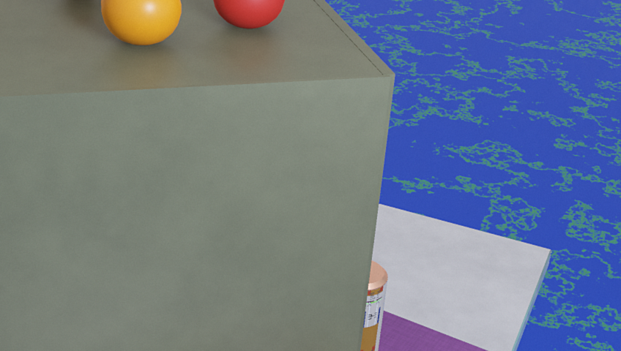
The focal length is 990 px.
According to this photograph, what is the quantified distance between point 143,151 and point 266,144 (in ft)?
0.31

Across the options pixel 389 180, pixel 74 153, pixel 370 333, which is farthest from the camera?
pixel 389 180

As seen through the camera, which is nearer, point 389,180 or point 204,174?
point 204,174

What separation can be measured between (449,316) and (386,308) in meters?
0.07

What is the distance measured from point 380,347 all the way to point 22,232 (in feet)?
1.54

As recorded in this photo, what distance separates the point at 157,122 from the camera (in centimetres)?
71.7

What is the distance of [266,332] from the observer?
841 millimetres

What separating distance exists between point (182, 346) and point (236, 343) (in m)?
0.05

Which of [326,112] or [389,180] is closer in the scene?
[326,112]

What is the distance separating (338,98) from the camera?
0.75 m

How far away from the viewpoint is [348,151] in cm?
77.9

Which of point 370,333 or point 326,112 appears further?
point 370,333

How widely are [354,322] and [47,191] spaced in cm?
29.7

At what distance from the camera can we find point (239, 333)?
0.83 m

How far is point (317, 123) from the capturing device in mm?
758

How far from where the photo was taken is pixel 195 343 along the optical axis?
0.82m

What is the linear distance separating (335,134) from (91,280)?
0.22 meters

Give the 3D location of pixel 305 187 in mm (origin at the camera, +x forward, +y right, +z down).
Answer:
(783, -4, 10)

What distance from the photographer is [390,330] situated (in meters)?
1.10

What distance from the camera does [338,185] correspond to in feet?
2.60

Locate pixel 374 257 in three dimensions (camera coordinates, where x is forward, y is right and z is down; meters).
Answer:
(1.232, 0.080, 0.103)

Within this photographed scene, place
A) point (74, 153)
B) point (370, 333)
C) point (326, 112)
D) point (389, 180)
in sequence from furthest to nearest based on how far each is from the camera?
point (389, 180), point (370, 333), point (326, 112), point (74, 153)

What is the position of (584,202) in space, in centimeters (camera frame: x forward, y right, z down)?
(286.1, 79.3, 7.7)
